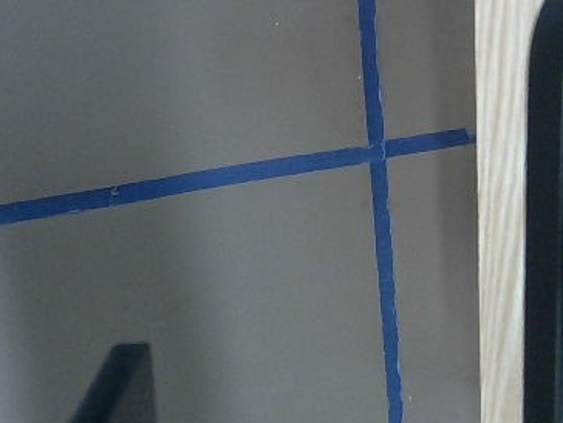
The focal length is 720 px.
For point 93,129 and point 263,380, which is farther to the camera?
point 263,380

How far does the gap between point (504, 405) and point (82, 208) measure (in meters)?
0.209

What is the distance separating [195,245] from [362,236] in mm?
90

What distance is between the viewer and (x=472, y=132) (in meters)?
0.391

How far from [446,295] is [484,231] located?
0.543ft

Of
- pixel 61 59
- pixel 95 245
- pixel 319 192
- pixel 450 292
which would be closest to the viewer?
pixel 61 59

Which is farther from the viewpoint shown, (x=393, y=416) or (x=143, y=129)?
(x=393, y=416)

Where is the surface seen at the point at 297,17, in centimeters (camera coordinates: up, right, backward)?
(9.6, 0.8, -35.2)

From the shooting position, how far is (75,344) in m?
0.359

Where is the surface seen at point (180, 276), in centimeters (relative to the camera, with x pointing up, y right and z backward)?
(-3.3, -5.1, -36.5)

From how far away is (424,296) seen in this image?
15.96 inches

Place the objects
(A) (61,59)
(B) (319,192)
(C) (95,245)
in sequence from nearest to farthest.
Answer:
(A) (61,59) < (C) (95,245) < (B) (319,192)

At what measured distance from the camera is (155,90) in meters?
0.342

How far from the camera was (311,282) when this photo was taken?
385 mm

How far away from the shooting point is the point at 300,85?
36.0cm

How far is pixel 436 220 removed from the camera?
397 millimetres

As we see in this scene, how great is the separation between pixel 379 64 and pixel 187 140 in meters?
0.106

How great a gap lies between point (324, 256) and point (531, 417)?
0.247 metres

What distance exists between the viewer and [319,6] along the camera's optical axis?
354 millimetres

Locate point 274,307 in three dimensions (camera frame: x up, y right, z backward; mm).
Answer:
(-51, -4, -383)

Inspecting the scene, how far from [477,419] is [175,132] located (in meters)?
0.250

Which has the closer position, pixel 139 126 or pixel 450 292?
pixel 139 126

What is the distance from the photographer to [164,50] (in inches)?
13.35
